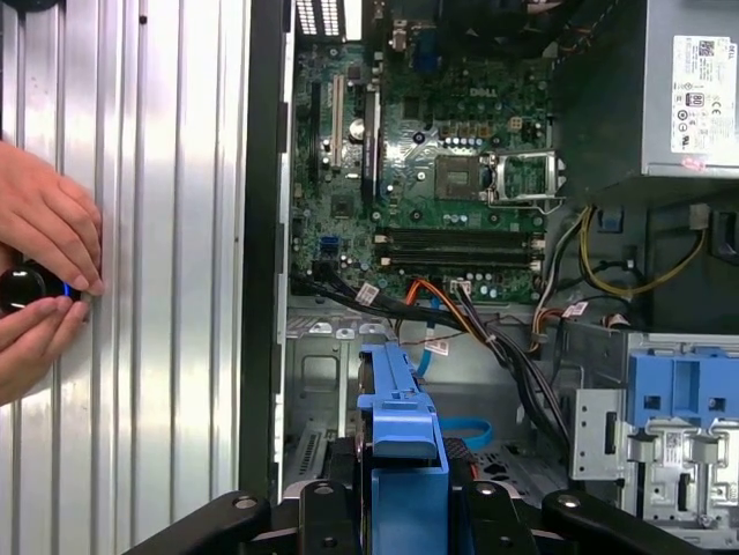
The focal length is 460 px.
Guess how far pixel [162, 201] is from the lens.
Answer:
0.46 m
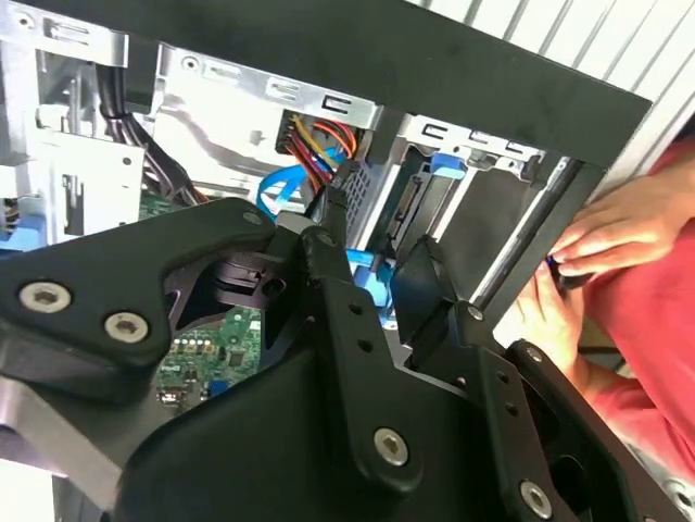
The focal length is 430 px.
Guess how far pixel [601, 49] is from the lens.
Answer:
0.38 m
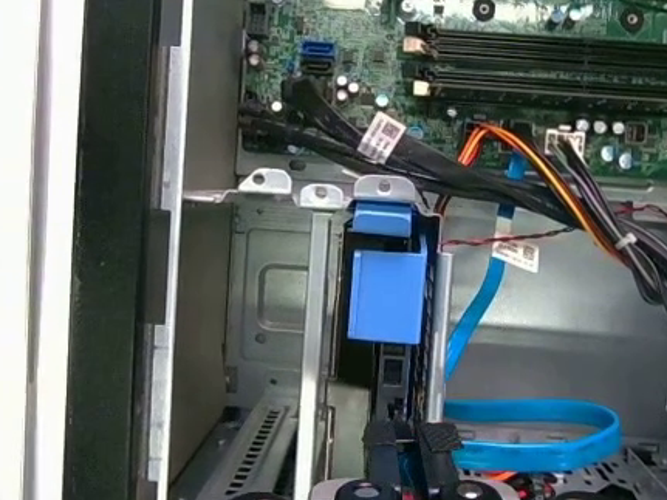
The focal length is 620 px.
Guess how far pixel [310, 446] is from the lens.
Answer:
0.19 m
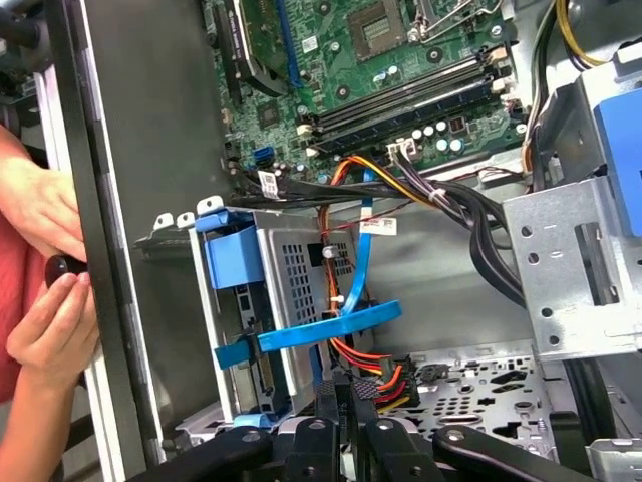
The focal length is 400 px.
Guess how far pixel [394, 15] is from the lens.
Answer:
0.31 m
